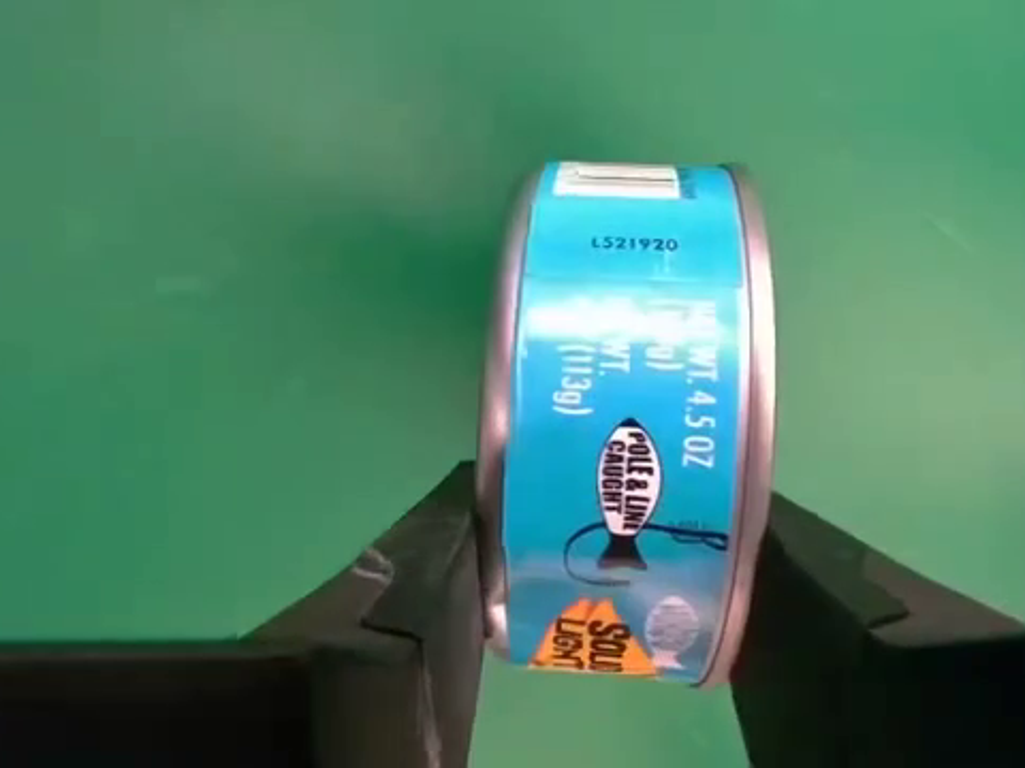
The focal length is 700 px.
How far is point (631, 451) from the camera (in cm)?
8.1
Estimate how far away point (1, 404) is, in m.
0.171
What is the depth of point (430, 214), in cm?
15.7
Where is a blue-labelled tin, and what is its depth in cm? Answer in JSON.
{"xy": [626, 376], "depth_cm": 8.1}
